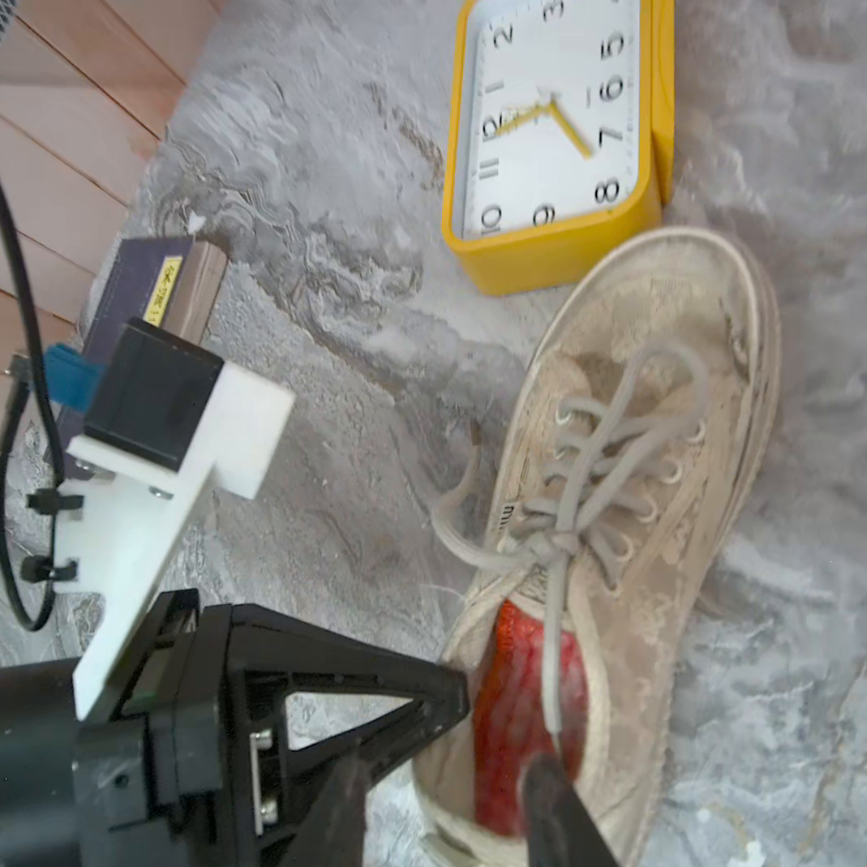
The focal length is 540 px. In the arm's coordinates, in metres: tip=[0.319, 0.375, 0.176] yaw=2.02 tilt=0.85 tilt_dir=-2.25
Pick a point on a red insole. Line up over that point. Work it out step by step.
Red insole: at (504, 700)
Going straight down, the gripper lands at: (575, 728)
Error right in the image ≈ -0.023 m
Error up in the image ≈ 0.007 m
Image right, in the arm's axes = (cos(yaw), sin(yaw)) = (cos(2.02), sin(2.02)) = (-0.434, 0.901)
Image up, in the arm's axes = (-sin(yaw), cos(yaw)) = (-0.901, -0.434)
Move = error right · image right + error up · image up = -0.023 · (-0.434, 0.901) + 0.007 · (-0.901, -0.434) = (0.004, -0.024) m
New position = tip + move = (0.319, 0.375) + (0.004, -0.024) = (0.323, 0.351) m
Length of the move = √(0.004² + (-0.024)²) = 0.024 m
Lined up already (within 0.02 m)? 0.024 ≥ 0.02, so no
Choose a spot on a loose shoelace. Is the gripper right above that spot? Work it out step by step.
Loose shoelace: at (554, 641)
Going straight down, the gripper lands at: (575, 728)
Error right in the image ≈ -0.002 m
Error up in the image ≈ 0.024 m
Image right, in the arm's axes = (cos(yaw), sin(yaw)) = (cos(2.02), sin(2.02)) = (-0.434, 0.901)
Image up, in the arm's axes = (-sin(yaw), cos(yaw)) = (-0.901, -0.434)
Move = error right · image right + error up · image up = -0.002 · (-0.434, 0.901) + 0.024 · (-0.901, -0.434) = (-0.021, -0.012) m
New position = tip + move = (0.319, 0.375) + (-0.021, -0.012) = (0.298, 0.363) m
Length of the move = √((-0.021)² + (-0.012)²) = 0.024 m
Lined up (within 0.02 m)? 0.024 ≥ 0.02, so no
